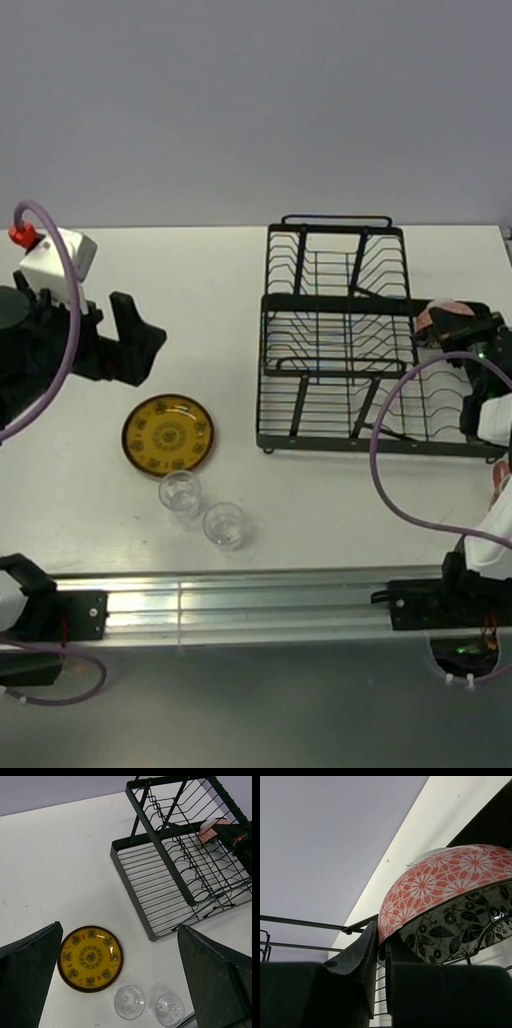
(1) Could you work out how far sideways the hand needs to shift to line up with the plate at pixel [89, 958] in centimeters?
Solution: Left 8.4 centimetres
(2) Along the tool's pointing axis, how far past the tip is the plate at pixel [89, 958] in centimeters?
Solution: 12.6 centimetres
